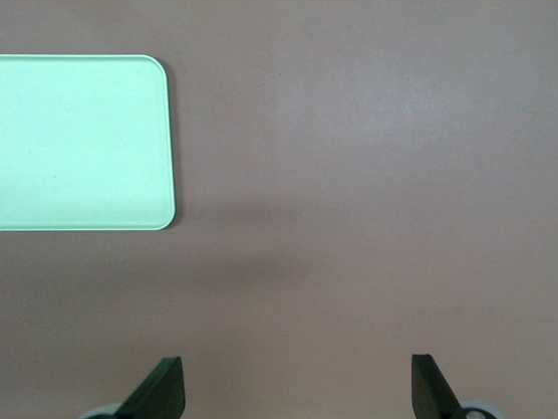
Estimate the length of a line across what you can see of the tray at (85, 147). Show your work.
True size ≈ 26.8 cm
Opposite edges: (87, 55), (87, 229)
Apparent size = 229 - 55 = 174 px
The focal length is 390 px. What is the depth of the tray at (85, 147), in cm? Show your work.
Distance from the camera = focal length × true size / apparent size = 390 × 26.8 / 174 = 60.1 cm
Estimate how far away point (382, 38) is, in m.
0.579
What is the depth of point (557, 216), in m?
0.626
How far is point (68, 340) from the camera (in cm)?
65.8
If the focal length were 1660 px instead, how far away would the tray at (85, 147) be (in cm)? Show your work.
Distance from the camera = focal length × true size / apparent size = 1660 × 26.8 / 174 = 255.7 cm
